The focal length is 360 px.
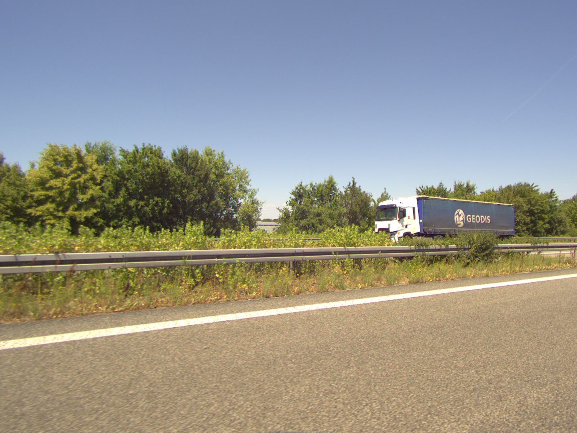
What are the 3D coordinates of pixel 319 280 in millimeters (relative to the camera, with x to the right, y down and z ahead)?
(667, 1320, 7573)

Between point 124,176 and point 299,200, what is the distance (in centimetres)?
1986

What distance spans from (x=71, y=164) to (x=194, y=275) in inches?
945

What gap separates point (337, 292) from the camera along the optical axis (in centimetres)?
705

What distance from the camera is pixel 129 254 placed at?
686 cm

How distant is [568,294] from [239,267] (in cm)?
696

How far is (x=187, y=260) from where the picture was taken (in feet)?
24.2

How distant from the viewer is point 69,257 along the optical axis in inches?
251

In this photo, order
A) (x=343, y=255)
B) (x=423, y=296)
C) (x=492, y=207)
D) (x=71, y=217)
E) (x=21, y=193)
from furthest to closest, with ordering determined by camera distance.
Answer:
(x=492, y=207) > (x=71, y=217) > (x=21, y=193) > (x=343, y=255) > (x=423, y=296)

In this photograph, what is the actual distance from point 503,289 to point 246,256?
18.8 ft

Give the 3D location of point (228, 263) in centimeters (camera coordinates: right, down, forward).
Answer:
(-130, 98, 774)

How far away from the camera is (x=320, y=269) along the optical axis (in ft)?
27.8

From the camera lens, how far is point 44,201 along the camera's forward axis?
25817mm

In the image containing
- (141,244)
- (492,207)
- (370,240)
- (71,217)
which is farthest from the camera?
(492,207)

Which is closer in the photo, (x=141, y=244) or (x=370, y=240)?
(x=141, y=244)

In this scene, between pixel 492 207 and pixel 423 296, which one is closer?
pixel 423 296

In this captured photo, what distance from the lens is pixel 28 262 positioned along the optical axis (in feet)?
19.9

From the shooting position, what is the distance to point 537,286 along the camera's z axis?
815cm

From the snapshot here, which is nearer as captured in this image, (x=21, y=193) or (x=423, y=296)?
(x=423, y=296)

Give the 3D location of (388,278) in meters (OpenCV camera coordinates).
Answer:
(2.42, 1.43, 8.52)

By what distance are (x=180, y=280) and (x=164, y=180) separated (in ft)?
74.8

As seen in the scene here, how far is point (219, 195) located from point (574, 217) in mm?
68818

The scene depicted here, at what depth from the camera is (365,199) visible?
134 ft
